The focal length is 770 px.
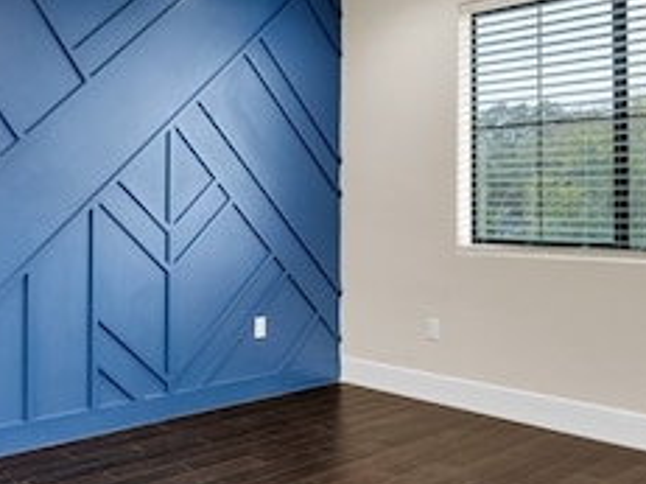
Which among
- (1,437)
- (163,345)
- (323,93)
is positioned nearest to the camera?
(1,437)

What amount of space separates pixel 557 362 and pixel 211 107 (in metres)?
2.37

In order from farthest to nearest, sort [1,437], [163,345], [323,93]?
[323,93] > [163,345] > [1,437]

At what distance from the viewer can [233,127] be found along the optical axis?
4514 millimetres

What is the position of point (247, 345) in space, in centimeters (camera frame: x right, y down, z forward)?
(-47, 61, 464)

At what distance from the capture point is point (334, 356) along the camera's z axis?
5.20 m

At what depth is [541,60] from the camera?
4.31 m

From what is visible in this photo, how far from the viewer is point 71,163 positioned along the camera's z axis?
12.3 ft

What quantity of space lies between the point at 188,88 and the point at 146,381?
1641 mm

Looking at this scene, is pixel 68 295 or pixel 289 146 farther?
pixel 289 146

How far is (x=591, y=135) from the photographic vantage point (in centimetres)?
413

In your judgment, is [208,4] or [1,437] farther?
[208,4]

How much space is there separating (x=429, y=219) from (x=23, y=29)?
255 cm

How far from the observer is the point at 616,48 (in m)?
3.99

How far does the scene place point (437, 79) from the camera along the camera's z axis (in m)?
4.66

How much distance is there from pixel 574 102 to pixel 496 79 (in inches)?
20.4

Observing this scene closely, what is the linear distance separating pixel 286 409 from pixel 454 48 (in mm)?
2345

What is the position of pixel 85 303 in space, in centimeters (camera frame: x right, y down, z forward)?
(-122, 30, 385)

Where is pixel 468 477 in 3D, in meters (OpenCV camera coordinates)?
(0.62, 1.01, 3.40)

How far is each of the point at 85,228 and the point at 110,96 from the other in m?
0.70

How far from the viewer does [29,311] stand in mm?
3617

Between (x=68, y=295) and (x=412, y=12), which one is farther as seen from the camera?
(x=412, y=12)

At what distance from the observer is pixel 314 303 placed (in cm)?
504
